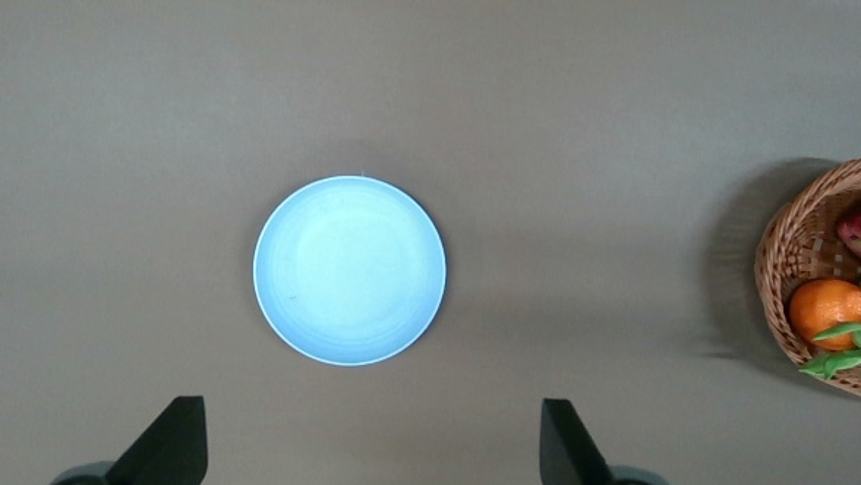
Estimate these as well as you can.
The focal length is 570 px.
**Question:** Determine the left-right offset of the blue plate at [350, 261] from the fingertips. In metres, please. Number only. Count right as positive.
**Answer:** -0.052

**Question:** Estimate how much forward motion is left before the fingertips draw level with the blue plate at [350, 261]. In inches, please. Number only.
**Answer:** 17.4

